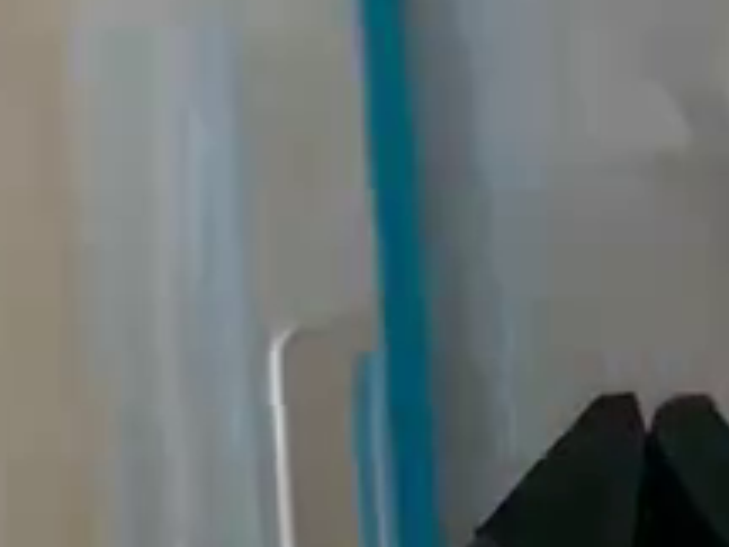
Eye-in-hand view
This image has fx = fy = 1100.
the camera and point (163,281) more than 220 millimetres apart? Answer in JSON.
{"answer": false}
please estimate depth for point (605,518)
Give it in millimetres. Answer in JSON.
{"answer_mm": 76}
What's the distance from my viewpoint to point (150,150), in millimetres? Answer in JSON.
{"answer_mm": 128}
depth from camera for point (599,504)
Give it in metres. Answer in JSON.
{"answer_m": 0.078}
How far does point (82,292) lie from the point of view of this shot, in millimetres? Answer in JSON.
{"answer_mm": 129}
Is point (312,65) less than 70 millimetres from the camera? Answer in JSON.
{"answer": false}
